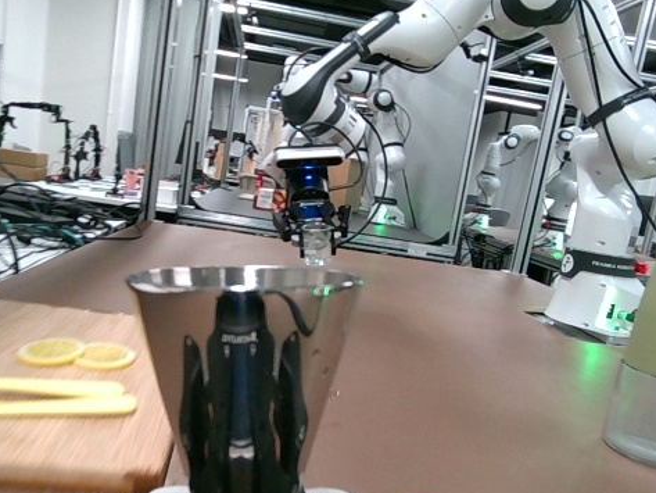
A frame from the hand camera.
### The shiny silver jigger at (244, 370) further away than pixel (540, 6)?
No.

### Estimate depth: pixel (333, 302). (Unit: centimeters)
10.9 cm.

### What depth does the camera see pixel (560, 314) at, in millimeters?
1058 mm.

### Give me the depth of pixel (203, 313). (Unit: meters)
0.099 m.

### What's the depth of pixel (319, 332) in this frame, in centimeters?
10.7 cm.

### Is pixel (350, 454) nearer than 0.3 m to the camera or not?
No.

